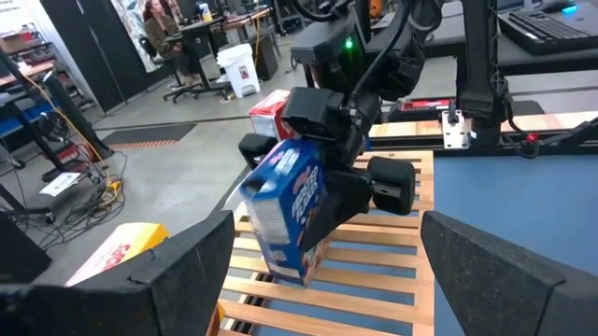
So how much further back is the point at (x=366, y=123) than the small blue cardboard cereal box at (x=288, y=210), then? 8 cm
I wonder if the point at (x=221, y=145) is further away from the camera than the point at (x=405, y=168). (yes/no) Yes
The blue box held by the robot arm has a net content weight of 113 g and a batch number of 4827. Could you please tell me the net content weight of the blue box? 113 g
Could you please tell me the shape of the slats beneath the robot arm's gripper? Long, thin and straight
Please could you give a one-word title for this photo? Robotics
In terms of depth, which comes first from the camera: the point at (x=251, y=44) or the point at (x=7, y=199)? The point at (x=7, y=199)
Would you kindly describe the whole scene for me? This is an indoor workspace where a black robot arm is gripping a blue box above a slatted wooden surface. Dark gripper fingers frame the lower part of the view, and a blue surface lies to the right. In the background, a person sits near a desk, with a white bin and loose cables on the grey floor.
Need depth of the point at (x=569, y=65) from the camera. 83 cm
